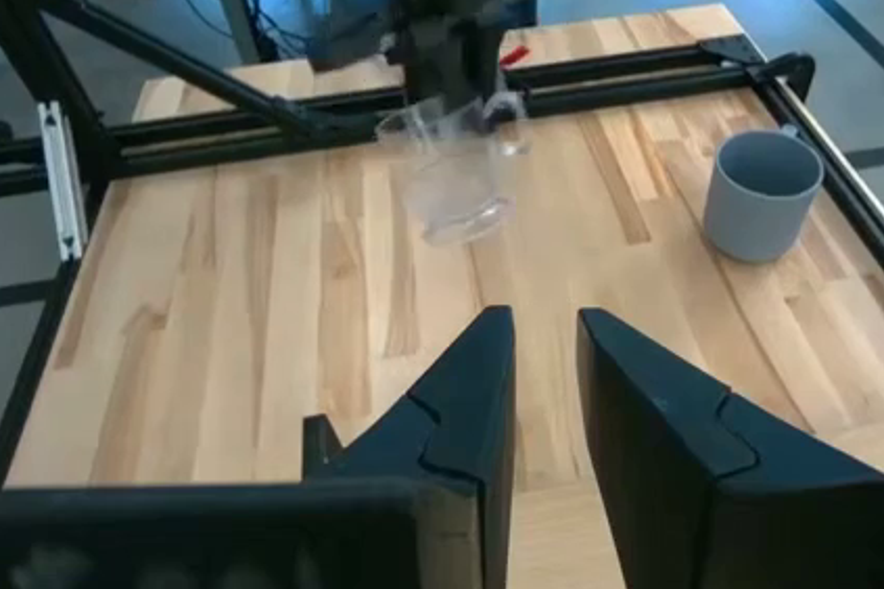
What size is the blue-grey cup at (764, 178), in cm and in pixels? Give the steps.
Real size ~ 11.9 cm
Endpoints: (730, 256), (787, 128)
Size in pixels = sqrt((787 - 730)**2 + (256 - 128)**2) = 140 px
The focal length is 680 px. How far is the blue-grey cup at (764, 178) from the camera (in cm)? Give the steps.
Distance = focal length * real size / size in pixels = 680 * 11.9 / 140 = 57.8 cm
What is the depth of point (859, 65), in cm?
228.3
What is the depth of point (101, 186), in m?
0.725
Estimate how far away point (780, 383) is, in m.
0.525
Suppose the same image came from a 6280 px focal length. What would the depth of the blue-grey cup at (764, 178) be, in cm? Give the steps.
Distance = focal length * real size / size in pixels = 6280 * 11.9 / 140 = 533.8 cm
